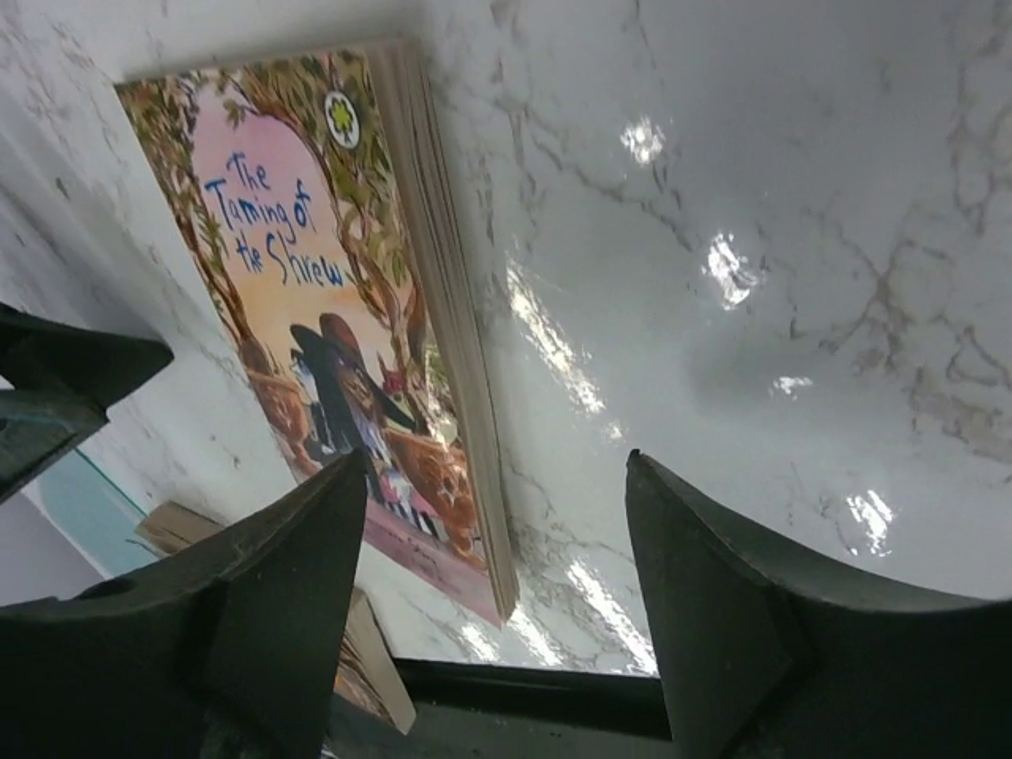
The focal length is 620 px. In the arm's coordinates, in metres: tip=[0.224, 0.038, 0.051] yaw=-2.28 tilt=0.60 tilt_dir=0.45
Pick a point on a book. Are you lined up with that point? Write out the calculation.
Book: at (301, 173)
Spot straight below the gripper: (573, 378)
Gap right in the picture: about -0.078 m
Gap up in the picture: about 0.051 m
Picture right, in the arm's axes = (cos(yaw), sin(yaw)) = (cos(-2.28), sin(-2.28)) = (-0.651, -0.759)
Picture up, in the arm's axes = (-sin(yaw), cos(yaw)) = (0.759, -0.651)
Move = gap right * picture right + gap up * picture up = -0.078 * (-0.651, -0.759) + 0.051 * (0.759, -0.651) = (0.089, 0.026) m
Goal = tip + move = (0.224, 0.038) + (0.089, 0.026) = (0.313, 0.064) m
Length of the move = sqrt(0.089^2 + 0.026^2) = 0.093 m
Lined up (within 0.02 m)? 0.093 >= 0.02, so no
